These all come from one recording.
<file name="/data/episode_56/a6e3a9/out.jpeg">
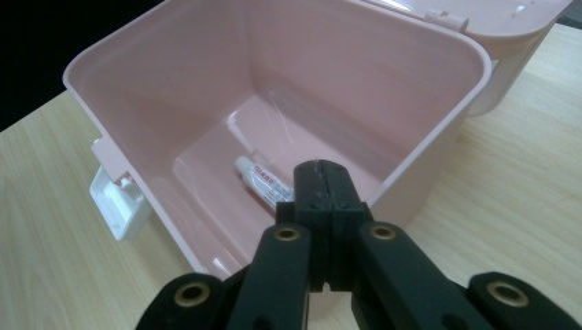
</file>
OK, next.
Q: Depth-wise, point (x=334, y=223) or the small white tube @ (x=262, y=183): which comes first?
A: Point (x=334, y=223) is the nearer one.
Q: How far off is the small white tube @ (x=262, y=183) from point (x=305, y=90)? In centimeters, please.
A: The distance is about 10.4 centimetres.
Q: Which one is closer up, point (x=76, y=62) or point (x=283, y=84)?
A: Looks like point (x=76, y=62).
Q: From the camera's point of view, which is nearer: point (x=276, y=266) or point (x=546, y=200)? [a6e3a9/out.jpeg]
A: Going with point (x=276, y=266).
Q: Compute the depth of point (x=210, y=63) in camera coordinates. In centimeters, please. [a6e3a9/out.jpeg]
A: I'd estimate 27.2 centimetres.
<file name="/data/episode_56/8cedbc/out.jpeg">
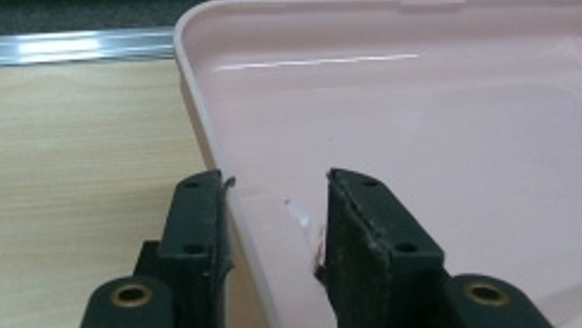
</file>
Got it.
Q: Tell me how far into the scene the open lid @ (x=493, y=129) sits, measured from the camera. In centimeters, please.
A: The open lid @ (x=493, y=129) sits about 19.9 centimetres away.
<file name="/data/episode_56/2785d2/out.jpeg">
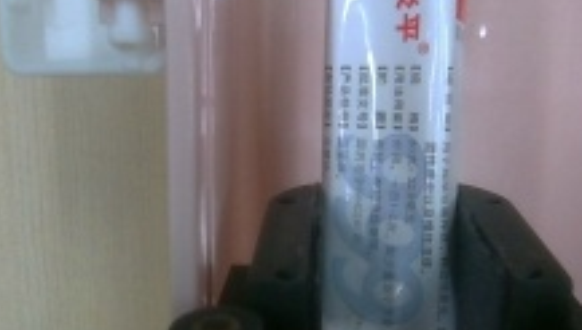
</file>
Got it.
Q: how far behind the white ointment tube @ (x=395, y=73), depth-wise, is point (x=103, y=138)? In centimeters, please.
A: About 11.6 centimetres.
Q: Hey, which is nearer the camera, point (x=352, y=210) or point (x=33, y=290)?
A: Point (x=352, y=210) is nearer the lens.
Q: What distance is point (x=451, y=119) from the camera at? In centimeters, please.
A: Its depth is about 7.5 centimetres.
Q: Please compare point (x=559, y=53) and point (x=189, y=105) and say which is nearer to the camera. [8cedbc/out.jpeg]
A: It's point (x=189, y=105).
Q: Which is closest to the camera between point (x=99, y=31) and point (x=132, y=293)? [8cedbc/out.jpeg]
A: Point (x=132, y=293), I think.
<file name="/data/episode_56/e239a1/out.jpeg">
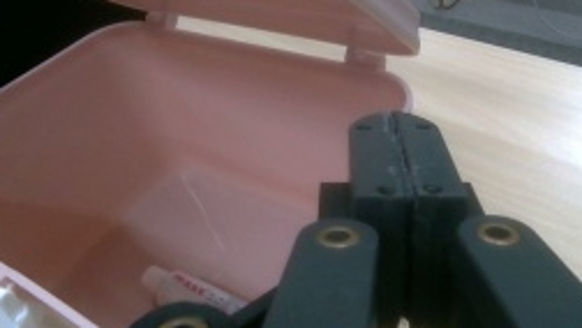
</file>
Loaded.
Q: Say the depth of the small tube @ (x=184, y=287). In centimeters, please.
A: Around 30.5 centimetres.
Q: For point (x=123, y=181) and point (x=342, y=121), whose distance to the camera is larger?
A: Farther: point (x=123, y=181)
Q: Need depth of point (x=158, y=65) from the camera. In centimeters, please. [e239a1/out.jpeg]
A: Looks like 33.7 centimetres.
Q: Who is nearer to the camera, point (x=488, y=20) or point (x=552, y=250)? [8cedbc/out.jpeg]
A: Point (x=552, y=250).
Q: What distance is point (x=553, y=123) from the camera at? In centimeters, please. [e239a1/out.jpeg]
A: The camera is 36.0 centimetres from point (x=553, y=123).
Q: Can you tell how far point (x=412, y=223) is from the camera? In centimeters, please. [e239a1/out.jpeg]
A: That's 7.9 centimetres.
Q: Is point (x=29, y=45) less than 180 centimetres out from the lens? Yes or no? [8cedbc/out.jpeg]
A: yes
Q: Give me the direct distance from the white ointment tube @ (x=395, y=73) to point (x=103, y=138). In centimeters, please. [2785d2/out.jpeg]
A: approx 13.7 centimetres
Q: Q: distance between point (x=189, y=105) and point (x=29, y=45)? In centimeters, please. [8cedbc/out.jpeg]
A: Approximately 102.3 centimetres.
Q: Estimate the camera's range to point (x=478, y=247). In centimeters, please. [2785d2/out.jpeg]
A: Roughly 7.3 centimetres.
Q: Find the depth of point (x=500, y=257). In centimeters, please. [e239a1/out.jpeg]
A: The depth is 6.4 centimetres.
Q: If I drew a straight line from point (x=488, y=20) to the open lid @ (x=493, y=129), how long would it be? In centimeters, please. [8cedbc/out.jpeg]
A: About 5.1 centimetres, straight-line.
